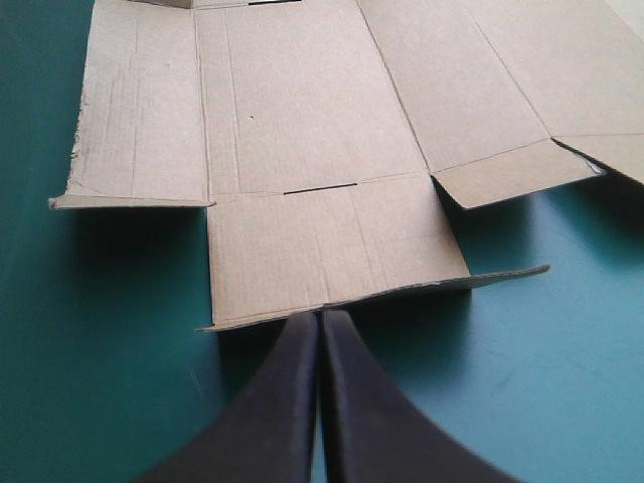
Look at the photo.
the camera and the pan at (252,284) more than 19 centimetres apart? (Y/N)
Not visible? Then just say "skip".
skip
